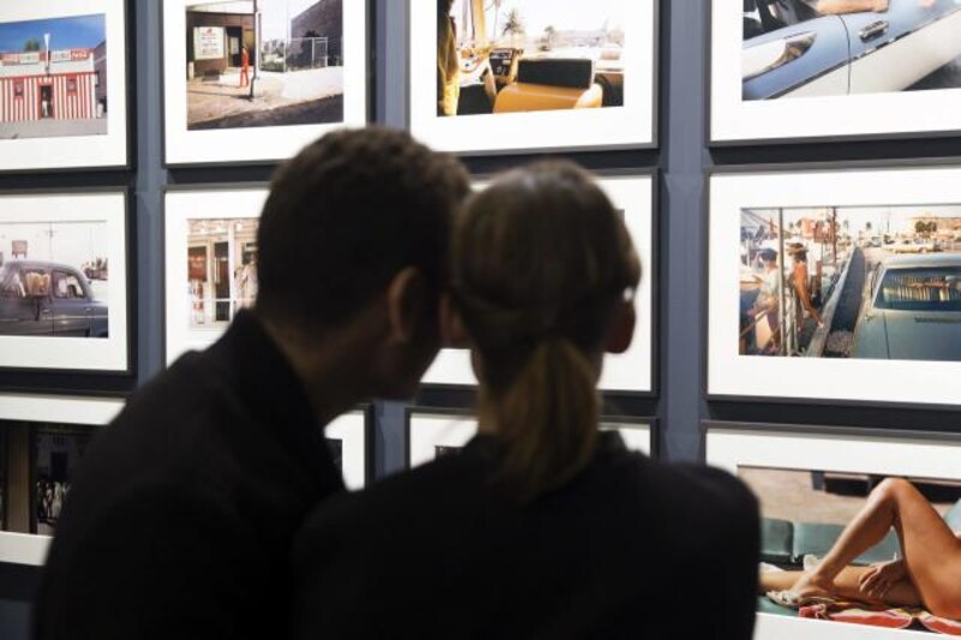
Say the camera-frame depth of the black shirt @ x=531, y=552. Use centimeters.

approximately 149.6 cm

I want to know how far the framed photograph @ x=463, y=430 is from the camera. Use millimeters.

approximately 2663 mm

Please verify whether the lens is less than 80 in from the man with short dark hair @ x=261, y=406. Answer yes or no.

yes

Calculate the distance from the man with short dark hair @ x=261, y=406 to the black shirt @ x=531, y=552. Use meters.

approximately 0.327 m

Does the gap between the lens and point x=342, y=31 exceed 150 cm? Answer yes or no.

yes

